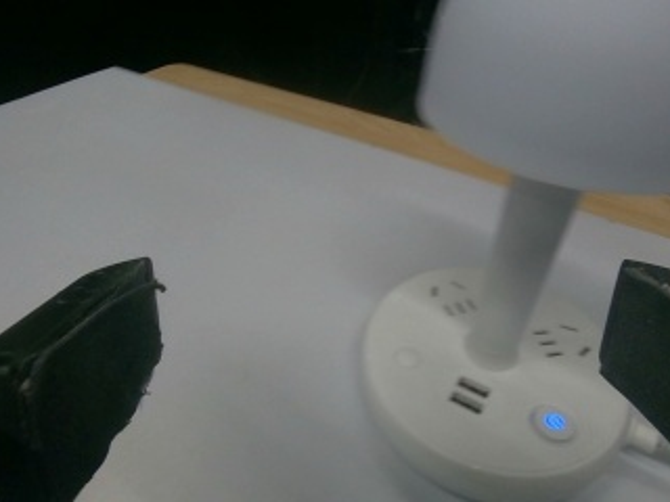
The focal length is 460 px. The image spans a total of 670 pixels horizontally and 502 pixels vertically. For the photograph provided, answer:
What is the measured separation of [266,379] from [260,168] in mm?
211

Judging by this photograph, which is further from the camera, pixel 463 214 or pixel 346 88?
pixel 346 88

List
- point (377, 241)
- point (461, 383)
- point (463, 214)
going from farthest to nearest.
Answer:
point (463, 214)
point (377, 241)
point (461, 383)

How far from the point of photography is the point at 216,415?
0.217 m

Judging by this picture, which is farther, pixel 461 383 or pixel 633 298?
pixel 461 383

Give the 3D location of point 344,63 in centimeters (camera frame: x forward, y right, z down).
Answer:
(155.8, 3.3, -64.3)

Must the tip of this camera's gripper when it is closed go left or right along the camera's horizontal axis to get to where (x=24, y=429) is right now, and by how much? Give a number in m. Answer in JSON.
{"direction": "left", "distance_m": 0.046}

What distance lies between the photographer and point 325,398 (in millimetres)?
223

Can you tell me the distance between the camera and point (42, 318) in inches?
2.57

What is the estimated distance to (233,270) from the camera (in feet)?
0.965

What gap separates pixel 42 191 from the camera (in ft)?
1.200

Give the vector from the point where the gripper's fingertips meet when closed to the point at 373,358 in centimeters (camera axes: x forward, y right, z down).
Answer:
(9.4, 0.9, 4.2)

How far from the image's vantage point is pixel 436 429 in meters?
0.180

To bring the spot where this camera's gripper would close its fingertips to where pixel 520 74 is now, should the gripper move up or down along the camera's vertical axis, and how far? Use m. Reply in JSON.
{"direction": "up", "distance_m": 0.047}

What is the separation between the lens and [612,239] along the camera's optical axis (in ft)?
1.037

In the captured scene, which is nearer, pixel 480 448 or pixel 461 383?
pixel 480 448

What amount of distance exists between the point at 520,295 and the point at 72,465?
6.09 inches

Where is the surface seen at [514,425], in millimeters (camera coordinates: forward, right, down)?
(181, 71, 70)

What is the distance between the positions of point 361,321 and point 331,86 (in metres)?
1.452

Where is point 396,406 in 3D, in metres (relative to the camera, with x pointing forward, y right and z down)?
(0.188, 0.026, 0.064)

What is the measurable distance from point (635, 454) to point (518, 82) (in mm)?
187

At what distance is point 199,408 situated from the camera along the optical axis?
0.220 metres

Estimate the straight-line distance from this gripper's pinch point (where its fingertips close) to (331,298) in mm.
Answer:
165

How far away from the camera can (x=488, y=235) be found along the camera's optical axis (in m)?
0.319

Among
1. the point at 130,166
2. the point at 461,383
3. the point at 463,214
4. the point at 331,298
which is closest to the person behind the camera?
the point at 461,383

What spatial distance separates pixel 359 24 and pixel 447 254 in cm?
142.8

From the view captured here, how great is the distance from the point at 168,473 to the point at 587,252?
0.284 meters
